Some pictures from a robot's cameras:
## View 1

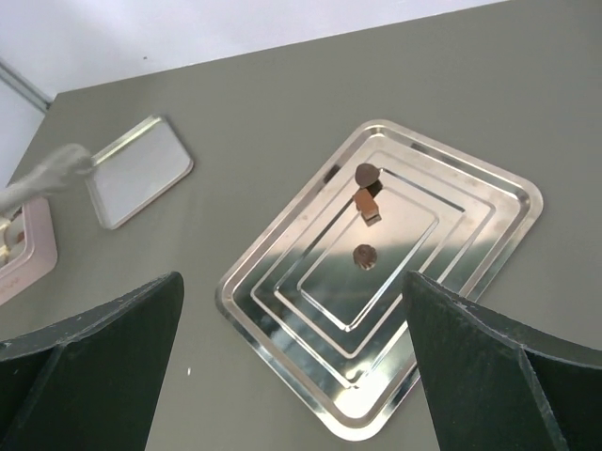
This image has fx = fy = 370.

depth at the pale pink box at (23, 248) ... 61.2 cm
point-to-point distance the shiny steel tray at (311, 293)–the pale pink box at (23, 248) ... 50.7 cm
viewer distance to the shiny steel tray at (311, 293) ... 44.7 cm
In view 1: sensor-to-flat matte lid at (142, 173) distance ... 64.7 cm
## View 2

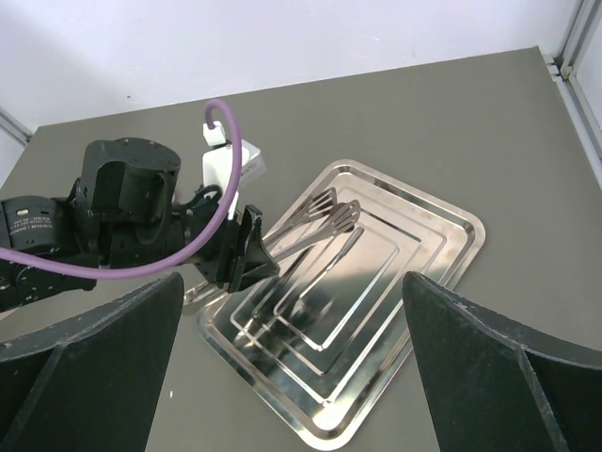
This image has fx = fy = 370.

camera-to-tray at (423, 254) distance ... 48.6 cm
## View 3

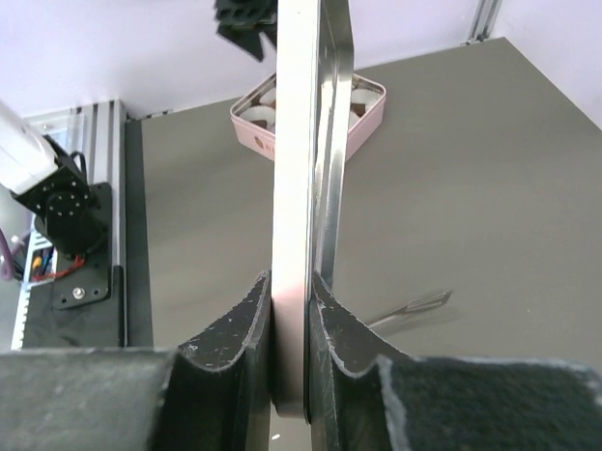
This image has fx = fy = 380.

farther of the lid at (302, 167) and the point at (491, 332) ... The point at (491, 332)
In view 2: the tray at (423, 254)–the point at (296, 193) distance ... 22.0 cm
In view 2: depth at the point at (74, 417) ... 7.7 cm
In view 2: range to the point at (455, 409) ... 10.1 cm
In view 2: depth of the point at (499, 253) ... 46.3 cm
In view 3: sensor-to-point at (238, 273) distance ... 48.7 cm
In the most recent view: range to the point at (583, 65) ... 58.8 cm
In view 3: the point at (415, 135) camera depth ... 59.9 cm
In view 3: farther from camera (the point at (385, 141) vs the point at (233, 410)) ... The point at (385, 141)
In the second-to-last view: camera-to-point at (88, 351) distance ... 8.1 cm
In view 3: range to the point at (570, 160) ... 55.1 cm
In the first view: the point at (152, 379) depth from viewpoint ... 11.7 cm
